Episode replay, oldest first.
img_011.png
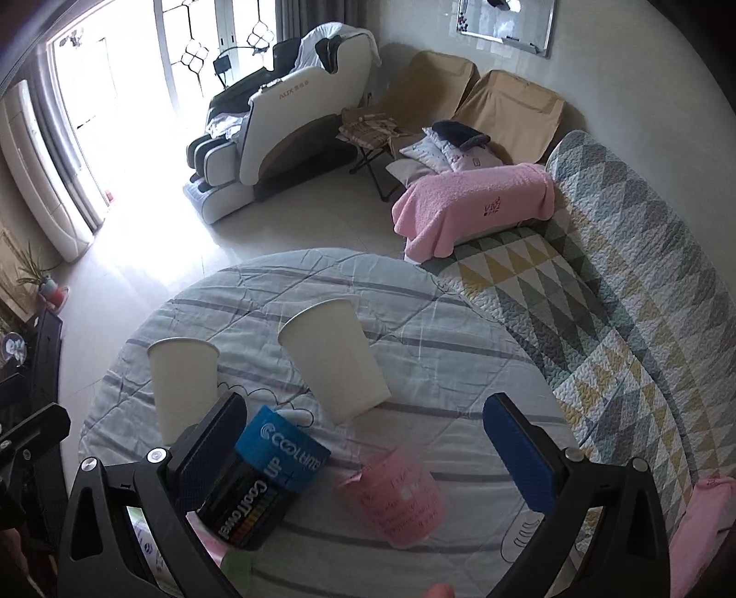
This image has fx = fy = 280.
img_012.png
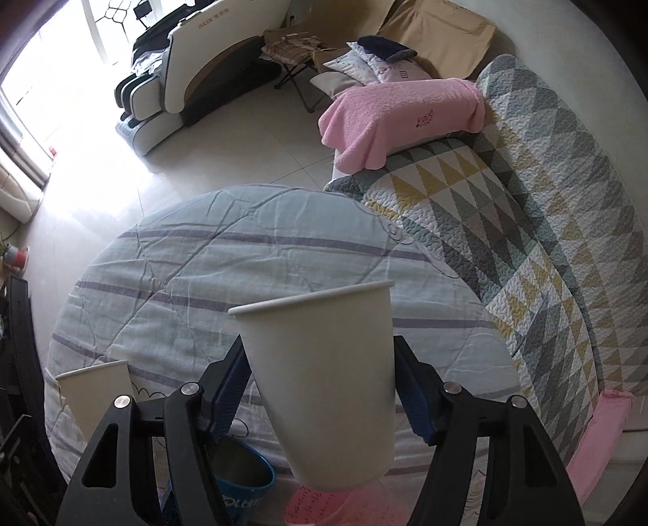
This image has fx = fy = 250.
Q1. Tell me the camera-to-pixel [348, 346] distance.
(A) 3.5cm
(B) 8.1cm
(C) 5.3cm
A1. (B)

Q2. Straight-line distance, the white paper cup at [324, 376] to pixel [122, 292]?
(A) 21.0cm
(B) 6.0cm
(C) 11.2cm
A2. (A)

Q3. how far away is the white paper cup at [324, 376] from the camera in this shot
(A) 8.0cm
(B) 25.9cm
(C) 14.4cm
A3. (A)

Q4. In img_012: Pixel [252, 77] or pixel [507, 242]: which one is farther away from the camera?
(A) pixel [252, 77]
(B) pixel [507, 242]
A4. (A)

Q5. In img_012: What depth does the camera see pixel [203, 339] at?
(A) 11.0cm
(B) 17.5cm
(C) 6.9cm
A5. (B)

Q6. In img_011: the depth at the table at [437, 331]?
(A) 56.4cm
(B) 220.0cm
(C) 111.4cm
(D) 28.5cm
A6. (D)

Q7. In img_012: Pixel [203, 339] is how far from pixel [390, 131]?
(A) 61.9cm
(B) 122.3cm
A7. (A)

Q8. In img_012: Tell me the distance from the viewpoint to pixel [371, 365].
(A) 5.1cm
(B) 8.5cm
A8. (B)

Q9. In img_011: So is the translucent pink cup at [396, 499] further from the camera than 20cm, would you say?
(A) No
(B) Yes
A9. (A)

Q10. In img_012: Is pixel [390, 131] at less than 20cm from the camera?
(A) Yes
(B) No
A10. (B)

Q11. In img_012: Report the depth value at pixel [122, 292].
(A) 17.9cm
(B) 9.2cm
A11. (A)

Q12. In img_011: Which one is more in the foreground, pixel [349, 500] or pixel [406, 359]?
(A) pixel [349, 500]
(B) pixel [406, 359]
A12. (A)

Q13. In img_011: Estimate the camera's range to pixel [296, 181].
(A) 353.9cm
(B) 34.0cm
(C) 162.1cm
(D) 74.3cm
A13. (C)

